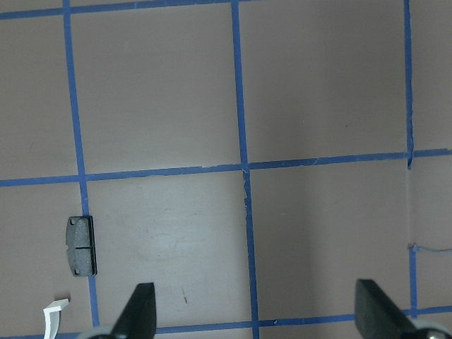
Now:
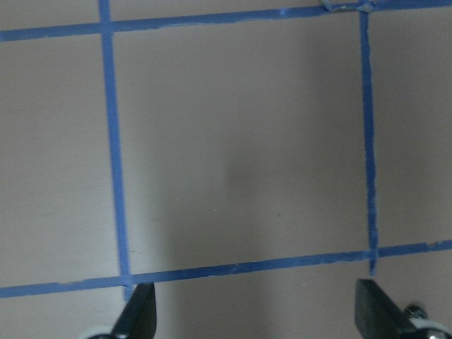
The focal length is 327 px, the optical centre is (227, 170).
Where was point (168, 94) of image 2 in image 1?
[277, 43]
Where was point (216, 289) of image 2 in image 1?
[303, 174]
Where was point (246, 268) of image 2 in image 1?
[324, 161]
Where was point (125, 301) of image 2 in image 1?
[243, 180]
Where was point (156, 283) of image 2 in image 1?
[265, 169]
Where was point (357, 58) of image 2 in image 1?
[403, 21]
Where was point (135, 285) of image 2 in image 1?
[251, 170]
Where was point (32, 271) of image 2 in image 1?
[184, 158]
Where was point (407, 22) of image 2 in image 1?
out of view
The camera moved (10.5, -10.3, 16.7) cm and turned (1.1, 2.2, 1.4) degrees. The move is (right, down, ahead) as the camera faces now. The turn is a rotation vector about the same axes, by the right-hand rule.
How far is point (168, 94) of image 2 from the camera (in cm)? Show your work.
Same point in image 1: (277, 43)
Lens distortion: small
Corrected for the turn = (277, 43) rotated by (-1.1, -2.2, -1.4) degrees = (261, 50)
Parallax in x = 261 − 168 = 93 px
Pixels from centre = 261 − 227 = 34 px
Depth = (focal length × move right − pixels from centre × move ahead) ÷ parallax = (327 × 10.5 − 34 × 16.7) ÷ 93 = (3433.5 − 567.8) ÷ 93 = 2865.7 ÷ 93 = 30.8 cm
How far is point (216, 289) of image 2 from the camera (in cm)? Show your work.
Same point in image 1: (303, 174)
Lens distortion: small
Corrected for the turn = (303, 174) rotated by (-1.1, -2.2, -1.4) degrees = (290, 179)
Parallax in y = 179 − 289 = -110 px
Pixels from centre = 179 − 170 = 9 px
Depth = (focal length × move down − pixels from centre × move ahead) ÷ parallax = (327 × (-10.3) − 9 × 16.7) ÷ (-110) = (-3368.1 − 150.3) ÷ (-110) = -3518.4 ÷ (-110) = 32.0 cm
